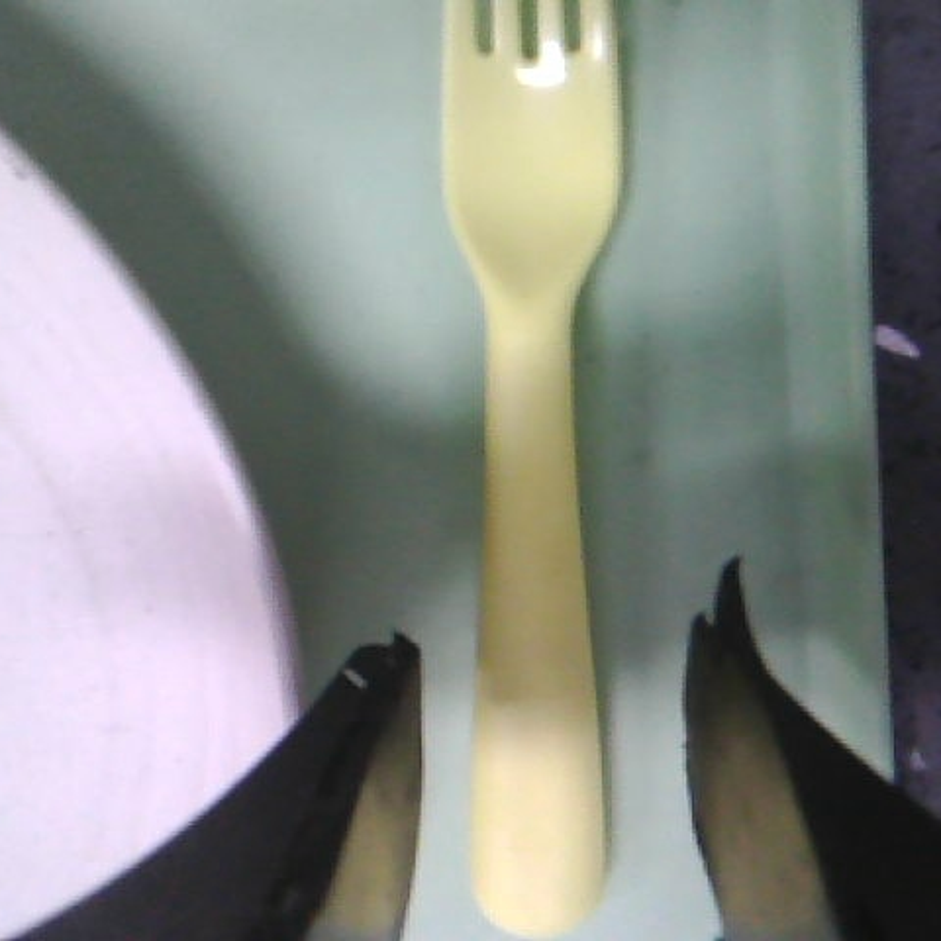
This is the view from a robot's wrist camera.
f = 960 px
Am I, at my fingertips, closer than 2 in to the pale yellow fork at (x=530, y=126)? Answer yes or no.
no
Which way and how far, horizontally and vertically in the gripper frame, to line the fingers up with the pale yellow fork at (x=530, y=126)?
0.1 in left and 2.6 in up
